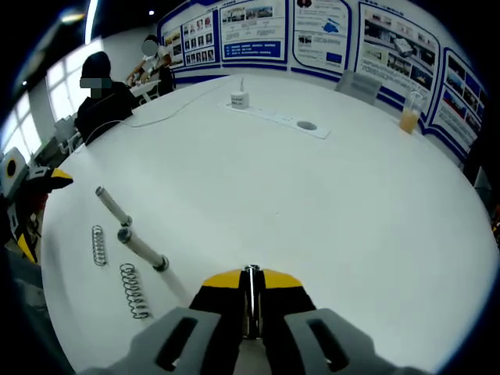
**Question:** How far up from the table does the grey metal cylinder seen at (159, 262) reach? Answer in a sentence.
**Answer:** The grey metal cylinder seen at (159, 262) stands 5.8 cm high.

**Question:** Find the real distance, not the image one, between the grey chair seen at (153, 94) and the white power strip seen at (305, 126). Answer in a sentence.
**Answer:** From the grey chair seen at (153, 94) to the white power strip seen at (305, 126) it is 221.2 cm.

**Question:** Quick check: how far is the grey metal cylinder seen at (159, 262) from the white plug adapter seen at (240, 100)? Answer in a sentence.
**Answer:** In the real scene, the grey metal cylinder seen at (159, 262) and the white plug adapter seen at (240, 100) are separated by 35.5 cm, point to point.

